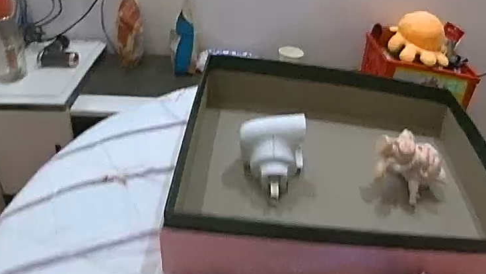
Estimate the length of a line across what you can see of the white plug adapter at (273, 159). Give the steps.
Real size ~ 6.9 cm
Opposite edges: (271, 115), (276, 201)
Size in the image = sqrt((276 - 271)**2 + (201 - 115)**2) = 86 px
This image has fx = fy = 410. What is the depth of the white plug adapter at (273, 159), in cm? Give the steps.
Distance from the camera = focal length * real size / size in the image = 410 * 6.9 / 86 = 32.9 cm
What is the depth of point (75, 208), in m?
0.313
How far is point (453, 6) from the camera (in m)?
1.063
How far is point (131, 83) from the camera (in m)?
1.106
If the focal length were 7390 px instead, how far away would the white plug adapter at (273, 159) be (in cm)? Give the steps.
Distance from the camera = focal length * real size / size in the image = 7390 * 6.9 / 86 = 592.9 cm
